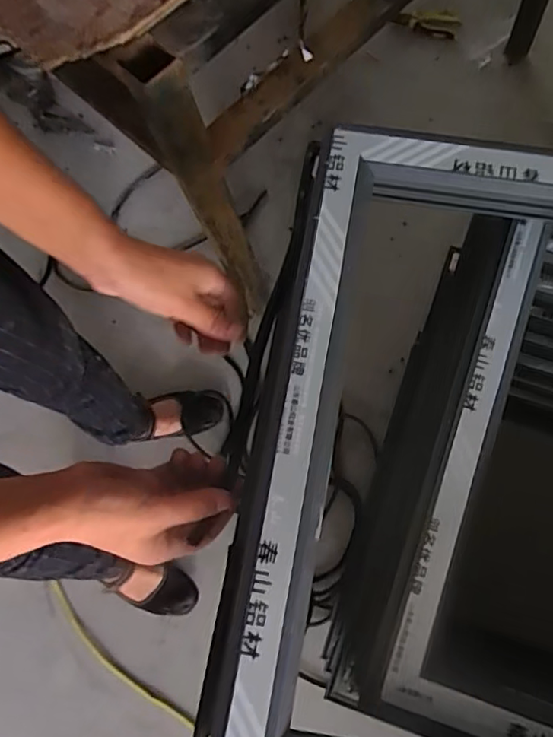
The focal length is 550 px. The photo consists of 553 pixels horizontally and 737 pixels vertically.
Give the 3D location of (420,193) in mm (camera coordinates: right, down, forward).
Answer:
(137, -165, 499)

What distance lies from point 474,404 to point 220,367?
0.91m

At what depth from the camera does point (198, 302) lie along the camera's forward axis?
45.7cm

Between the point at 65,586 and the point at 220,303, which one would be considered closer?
the point at 220,303

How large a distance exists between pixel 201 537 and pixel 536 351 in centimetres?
61.1

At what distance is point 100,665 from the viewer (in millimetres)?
1136

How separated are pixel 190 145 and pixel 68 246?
32.9 cm

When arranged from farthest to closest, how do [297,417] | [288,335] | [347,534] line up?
[347,534] → [288,335] → [297,417]

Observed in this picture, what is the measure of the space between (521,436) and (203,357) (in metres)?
0.74

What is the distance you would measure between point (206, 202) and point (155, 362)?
0.60 metres

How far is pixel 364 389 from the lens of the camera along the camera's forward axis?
1196 millimetres

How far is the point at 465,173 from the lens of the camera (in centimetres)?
43.2

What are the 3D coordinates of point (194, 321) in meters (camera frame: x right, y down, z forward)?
(-0.063, -0.039, 0.459)

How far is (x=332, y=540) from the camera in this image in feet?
3.58

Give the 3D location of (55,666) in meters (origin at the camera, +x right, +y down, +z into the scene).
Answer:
(-0.410, 0.568, 1.147)

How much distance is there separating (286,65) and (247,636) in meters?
0.69

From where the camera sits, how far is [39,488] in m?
0.41

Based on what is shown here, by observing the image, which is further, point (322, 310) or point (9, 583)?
point (9, 583)

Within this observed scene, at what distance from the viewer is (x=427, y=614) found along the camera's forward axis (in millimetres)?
427

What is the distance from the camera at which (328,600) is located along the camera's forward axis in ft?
3.54

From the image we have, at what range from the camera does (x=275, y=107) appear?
0.73 meters

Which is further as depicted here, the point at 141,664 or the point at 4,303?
the point at 141,664

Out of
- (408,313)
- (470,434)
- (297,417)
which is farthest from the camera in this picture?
(408,313)
